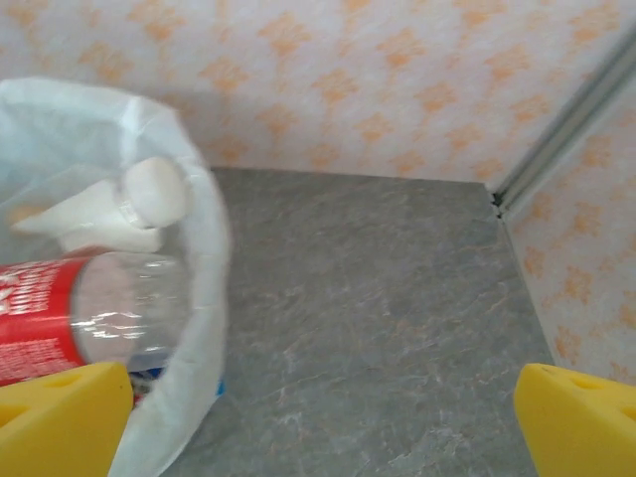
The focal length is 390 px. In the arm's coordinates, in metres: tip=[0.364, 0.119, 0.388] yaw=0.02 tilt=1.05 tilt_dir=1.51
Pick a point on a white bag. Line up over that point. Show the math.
White bag: pixel (63, 129)
Spot straight below the gripper: (273, 467)
Gap right in the picture ~ -0.163 m
Gap up in the picture ~ 0.181 m
Picture right, in the arm's axes = (cos(yaw), sin(yaw)) = (cos(0.02), sin(0.02)) = (1.000, 0.020)
Picture up, in the arm's axes = (-sin(yaw), cos(yaw)) = (-0.020, 1.000)
Move = gap right * picture right + gap up * picture up = -0.163 * (1.000, 0.020) + 0.181 * (-0.020, 1.000) = (-0.167, 0.178) m
Goal = tip + move = (0.364, 0.119) + (-0.167, 0.178) = (0.197, 0.297) m
Length of the move = sqrt((-0.167)**2 + 0.178**2) = 0.244 m
Lined up already (within 0.02 m)? 0.244 >= 0.02, so no
